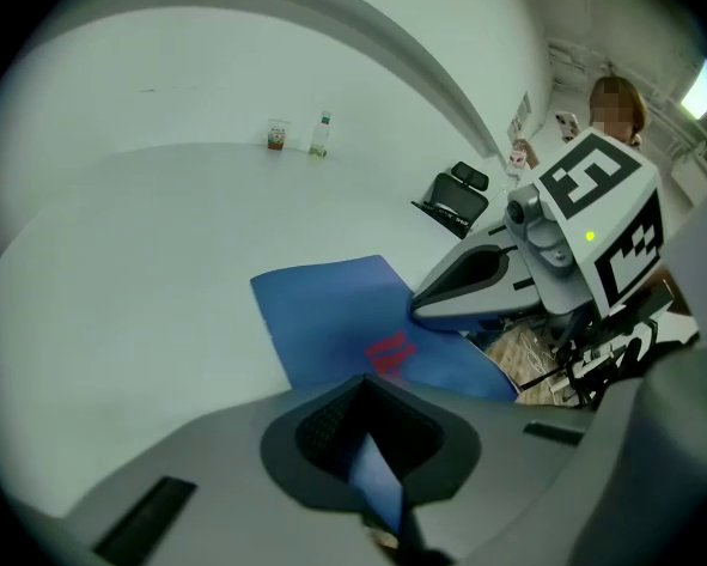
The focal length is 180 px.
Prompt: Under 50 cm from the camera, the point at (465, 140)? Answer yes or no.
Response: no

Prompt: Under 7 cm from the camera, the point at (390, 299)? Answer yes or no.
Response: no

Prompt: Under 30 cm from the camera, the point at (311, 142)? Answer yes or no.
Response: no

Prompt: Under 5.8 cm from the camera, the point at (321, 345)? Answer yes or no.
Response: no

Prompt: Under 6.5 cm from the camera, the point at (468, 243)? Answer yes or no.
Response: no

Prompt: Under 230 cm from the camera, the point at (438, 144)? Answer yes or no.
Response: yes

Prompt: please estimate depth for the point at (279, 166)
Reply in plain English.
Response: It's 41.7 cm away.

